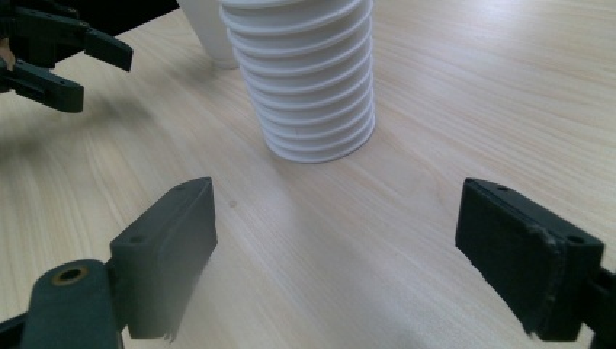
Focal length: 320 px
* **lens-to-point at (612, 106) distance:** 21 centimetres
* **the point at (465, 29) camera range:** 31 centimetres
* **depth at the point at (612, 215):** 16 centimetres
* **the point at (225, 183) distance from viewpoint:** 22 centimetres
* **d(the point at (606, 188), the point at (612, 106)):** 8 centimetres
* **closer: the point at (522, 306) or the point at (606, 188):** The point at (522, 306)
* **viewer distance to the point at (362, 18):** 17 centimetres
